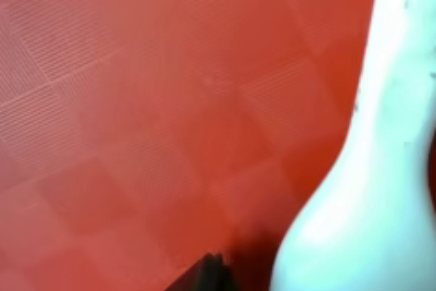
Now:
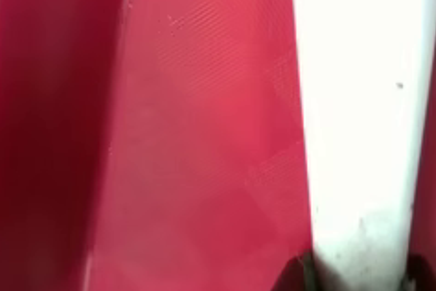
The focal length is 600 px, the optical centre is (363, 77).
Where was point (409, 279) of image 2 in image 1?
on the gripper
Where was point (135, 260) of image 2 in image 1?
out of view
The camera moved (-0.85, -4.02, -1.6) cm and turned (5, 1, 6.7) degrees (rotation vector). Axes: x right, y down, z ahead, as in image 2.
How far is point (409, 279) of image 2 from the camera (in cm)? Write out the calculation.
Match in image 1: it moves with the camera, so can't triangulate
Depth ≈ 8.4 cm
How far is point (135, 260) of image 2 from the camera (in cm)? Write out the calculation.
Match in image 1: out of view, so can't triangulate
Depth ≈ 9.8 cm
